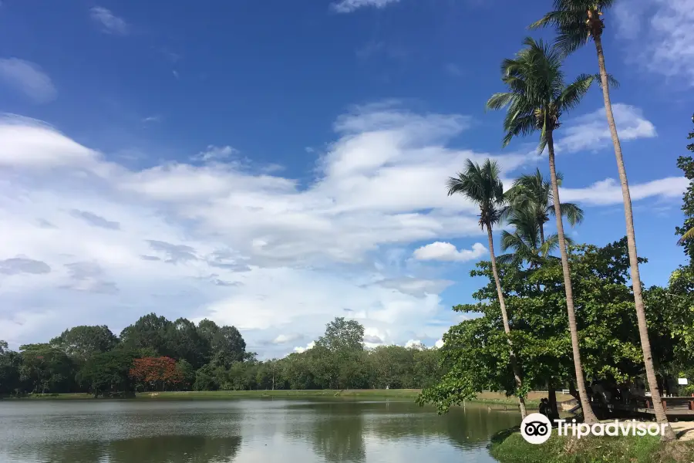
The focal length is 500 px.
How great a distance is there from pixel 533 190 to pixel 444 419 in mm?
23787

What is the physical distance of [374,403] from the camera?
74688 mm

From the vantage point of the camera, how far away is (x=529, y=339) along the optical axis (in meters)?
22.3

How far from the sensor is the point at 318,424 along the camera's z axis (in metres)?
40.5

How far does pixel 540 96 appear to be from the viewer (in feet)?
67.7

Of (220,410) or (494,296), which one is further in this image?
(220,410)

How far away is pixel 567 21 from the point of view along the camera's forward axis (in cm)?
1877

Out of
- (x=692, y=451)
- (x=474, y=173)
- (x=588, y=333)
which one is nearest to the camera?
(x=692, y=451)

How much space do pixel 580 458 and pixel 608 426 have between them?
1.94m

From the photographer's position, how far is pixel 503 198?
1043 inches

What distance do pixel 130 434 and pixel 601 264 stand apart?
32.1 metres

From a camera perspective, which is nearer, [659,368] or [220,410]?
[659,368]

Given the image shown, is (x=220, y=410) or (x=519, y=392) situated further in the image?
(x=220, y=410)

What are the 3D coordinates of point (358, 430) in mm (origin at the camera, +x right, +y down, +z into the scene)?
(849, 14156, 35438)

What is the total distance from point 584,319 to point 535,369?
11.4 feet

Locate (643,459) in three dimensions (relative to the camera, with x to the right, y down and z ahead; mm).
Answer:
(9293, 7142, 15641)

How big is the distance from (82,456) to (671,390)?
32.9 m

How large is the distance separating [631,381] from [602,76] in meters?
16.5

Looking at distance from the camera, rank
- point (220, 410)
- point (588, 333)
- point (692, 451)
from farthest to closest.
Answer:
1. point (220, 410)
2. point (588, 333)
3. point (692, 451)

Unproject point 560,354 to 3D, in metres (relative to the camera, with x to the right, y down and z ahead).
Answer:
(9.12, 5.26, 21.34)

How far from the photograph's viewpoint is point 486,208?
2619 cm

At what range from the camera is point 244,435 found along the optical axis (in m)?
34.3

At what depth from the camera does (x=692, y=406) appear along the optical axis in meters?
22.8
